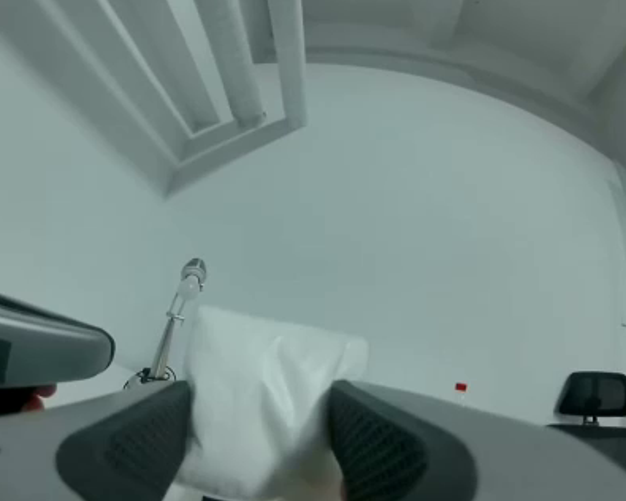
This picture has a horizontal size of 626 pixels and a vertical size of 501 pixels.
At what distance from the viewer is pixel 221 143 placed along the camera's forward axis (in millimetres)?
956

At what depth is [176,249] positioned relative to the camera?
2.597ft

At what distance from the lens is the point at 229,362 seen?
0.333 feet

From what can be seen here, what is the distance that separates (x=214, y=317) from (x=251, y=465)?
0.076 metres

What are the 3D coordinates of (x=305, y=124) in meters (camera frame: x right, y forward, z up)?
(-0.017, 0.988, 0.545)

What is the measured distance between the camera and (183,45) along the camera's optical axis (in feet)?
2.084

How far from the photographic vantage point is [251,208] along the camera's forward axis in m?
0.851

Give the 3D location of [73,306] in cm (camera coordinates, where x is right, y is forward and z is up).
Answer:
(-69.4, 47.0, -16.4)

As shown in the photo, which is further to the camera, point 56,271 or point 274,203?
point 274,203

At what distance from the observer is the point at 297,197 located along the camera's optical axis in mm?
870

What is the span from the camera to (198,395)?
0.093 metres

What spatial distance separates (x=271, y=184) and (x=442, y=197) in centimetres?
64.6

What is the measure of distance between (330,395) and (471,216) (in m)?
0.985

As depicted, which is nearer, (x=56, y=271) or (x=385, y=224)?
(x=56, y=271)

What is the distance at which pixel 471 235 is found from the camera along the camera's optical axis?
0.844 metres

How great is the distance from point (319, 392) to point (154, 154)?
100.9 centimetres

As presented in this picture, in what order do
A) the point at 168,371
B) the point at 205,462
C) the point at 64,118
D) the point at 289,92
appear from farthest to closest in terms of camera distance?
the point at 289,92
the point at 168,371
the point at 64,118
the point at 205,462

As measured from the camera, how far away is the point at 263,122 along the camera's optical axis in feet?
3.264

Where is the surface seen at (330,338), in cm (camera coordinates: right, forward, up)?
(1.0, 12.0, -4.5)

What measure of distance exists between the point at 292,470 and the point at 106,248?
837 mm

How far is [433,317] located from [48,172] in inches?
47.21

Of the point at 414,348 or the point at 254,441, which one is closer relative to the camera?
the point at 254,441

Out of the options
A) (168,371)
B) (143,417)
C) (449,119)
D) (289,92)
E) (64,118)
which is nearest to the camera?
(143,417)
